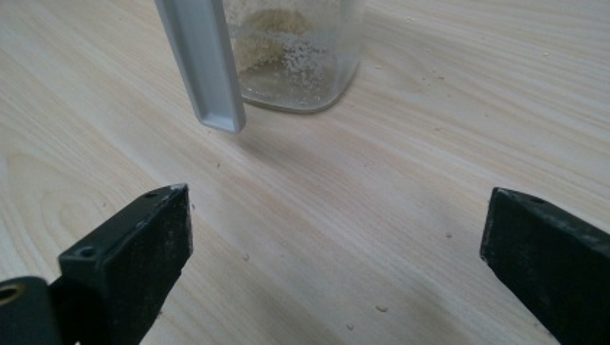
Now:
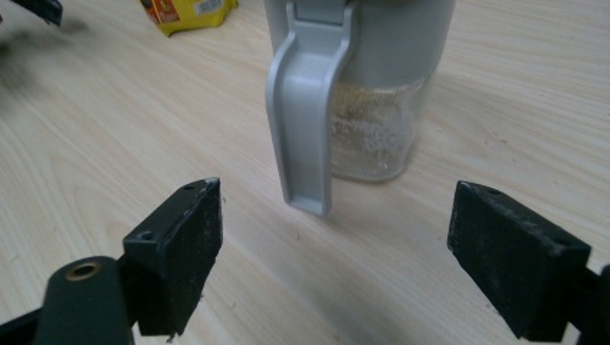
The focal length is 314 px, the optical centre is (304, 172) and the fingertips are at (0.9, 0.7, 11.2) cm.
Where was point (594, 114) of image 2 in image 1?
[530, 55]
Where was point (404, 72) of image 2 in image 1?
out of view
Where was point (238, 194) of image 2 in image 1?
[160, 126]
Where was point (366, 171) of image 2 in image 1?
[293, 100]
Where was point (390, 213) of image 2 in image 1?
[317, 142]
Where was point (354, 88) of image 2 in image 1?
out of view
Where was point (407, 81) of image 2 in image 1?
out of view
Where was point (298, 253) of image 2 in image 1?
[215, 180]
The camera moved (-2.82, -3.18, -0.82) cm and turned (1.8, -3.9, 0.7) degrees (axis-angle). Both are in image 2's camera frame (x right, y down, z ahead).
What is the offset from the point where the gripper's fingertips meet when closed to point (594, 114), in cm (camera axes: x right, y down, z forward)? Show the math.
In image 1: (530, 55)
Lens distortion: small
Corrected for the turn = (530, 55) rotated by (-1.8, 3.9, -0.7) degrees = (560, 57)
Parallax in y = 57 − 114 = -57 px
Pixels from centre = 57 − 172 = -115 px
Depth = (focal length × move down − pixels from centre × move ahead) / parallax = (314 × (-3.18) − (-115) × (-0.82)) / (-57) = (-998.52 − 94.3) / (-57) = -1092.82 / (-57) = 19.2 cm
Right of the camera ≈ 17.9 cm
Down from the camera ≈ -3.6 cm
Offset = (right, down, depth) − fingertips = (17.9, -3.6, 19.2) − (0.9, 0.7, 11.2) = (17.0, -4.3, 8.0) cm
Between the fingers? no
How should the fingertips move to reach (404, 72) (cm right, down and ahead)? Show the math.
In image 1: out of view, so can't triangulate
Depth by eye ≈ 12.1 cm
Right of the camera = (x − centre x) × depth / focal length = (404 − 304) × 12.1 / 314 = 3.9 cm
Down from the camera = (y − centre y) × depth / focal length = (72 − 172) × 12.1 / 314 = -3.9 cm
Offset = (right, down, depth) − fingertips = (3.9, -3.9, 12.1) − (0.9, 0.7, 11.2) = (3.0, -4.6, 0.9) cm
Between the fingers? no
